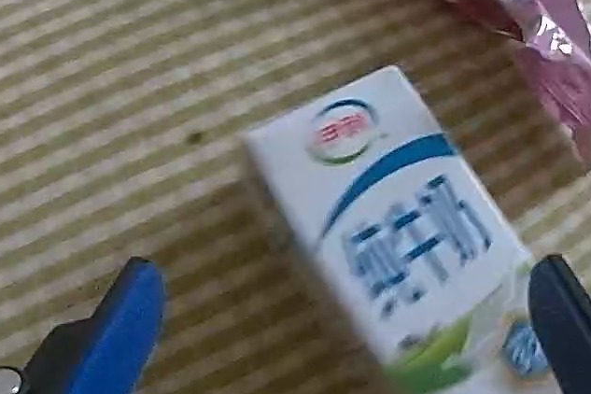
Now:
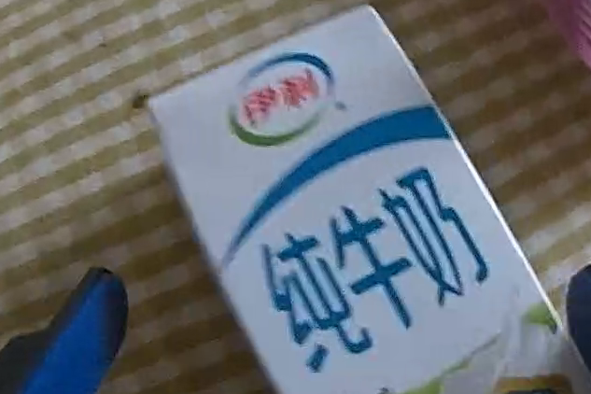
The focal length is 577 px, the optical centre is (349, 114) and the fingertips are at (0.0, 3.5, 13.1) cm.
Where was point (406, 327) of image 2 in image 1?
[443, 282]
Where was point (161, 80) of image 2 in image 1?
[214, 121]
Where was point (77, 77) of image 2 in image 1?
[137, 117]
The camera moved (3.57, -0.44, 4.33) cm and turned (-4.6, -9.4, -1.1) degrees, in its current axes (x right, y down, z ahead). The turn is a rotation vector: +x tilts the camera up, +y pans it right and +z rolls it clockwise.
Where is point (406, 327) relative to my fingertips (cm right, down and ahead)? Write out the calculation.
Match in image 1: (443, 282)
Lens distortion: small
Corrected for the turn = (443, 282) rotated by (4.6, 9.4, 1.1) degrees = (538, 241)
Disparity in x = 538 - 406 = 132 px
Pixels from centre = 538 - 349 = 189 px
Depth = (focal length * move right - pixels from centre * move ahead) / disparity = (577 * 3.57 - 189 * 4.33) / 132 = (2059.89 - 818.37) / 132 = 1241.52 / 132 = 9.4 cm
Right of the camera ~ 1.0 cm
Down from the camera ~ 3.7 cm
From the fingertips = (right, down, depth) - fingertips = (1.0, 3.7, 9.4) - (0.0, 3.5, 13.1) = (1.0, 0.2, -3.7) cm
Is that point where the fingertips would close? maybe
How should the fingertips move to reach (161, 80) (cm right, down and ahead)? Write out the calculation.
Match in image 1: (214, 121)
Lens distortion: small
Corrected for the turn = (214, 121) rotated by (4.6, 9.4, 1.1) degrees = (311, 73)
Disparity in x = 311 - 161 = 150 px
Pixels from centre = 311 - 349 = -38 px
Depth = (focal length * move right - pixels from centre * move ahead) / disparity = (577 * 3.57 - (-38) * 4.33) / 150 = (2059.89 - (-164.54)) / 150 = 2224.43 / 150 = 14.8 cm
Right of the camera ~ -5.0 cm
Down from the camera ~ -0.9 cm
From the fingertips = (right, down, depth) - fingertips = (-5.0, -0.9, 14.8) - (0.0, 3.5, 13.1) = (-5.0, -4.4, 1.7) cm
Is that point where the fingertips would close? no
